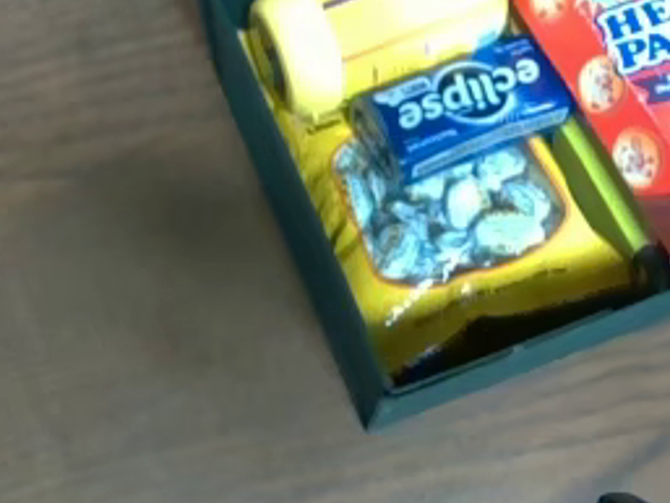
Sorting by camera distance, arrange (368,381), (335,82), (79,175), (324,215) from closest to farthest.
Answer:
(368,381) → (335,82) → (324,215) → (79,175)

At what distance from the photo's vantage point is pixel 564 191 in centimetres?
35.1

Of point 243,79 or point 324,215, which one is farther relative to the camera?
point 324,215

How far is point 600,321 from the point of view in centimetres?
29.0

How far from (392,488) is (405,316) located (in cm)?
7.0

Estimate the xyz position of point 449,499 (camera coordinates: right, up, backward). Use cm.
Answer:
(4.3, -9.7, -34.6)

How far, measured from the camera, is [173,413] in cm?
35.2

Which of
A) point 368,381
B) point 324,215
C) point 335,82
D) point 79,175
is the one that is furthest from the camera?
point 79,175

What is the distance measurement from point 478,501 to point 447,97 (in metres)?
0.158

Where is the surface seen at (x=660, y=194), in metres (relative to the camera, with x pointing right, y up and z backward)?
(0.109, 0.020, -0.313)

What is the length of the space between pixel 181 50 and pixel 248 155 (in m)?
0.066

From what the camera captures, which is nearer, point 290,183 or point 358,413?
point 290,183

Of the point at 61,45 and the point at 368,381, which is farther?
the point at 61,45

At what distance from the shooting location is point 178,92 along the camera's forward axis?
39.7 centimetres

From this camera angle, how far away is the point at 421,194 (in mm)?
349

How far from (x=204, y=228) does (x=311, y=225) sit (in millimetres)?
90

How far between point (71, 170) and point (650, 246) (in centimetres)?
24.4

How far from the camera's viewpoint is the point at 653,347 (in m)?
0.366

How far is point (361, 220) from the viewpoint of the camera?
344mm

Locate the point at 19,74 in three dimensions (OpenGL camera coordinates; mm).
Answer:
(-156, 88, -399)

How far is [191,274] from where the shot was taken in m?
0.370

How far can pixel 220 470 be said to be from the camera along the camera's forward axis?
0.346 meters

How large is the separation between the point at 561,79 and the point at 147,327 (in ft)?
0.642
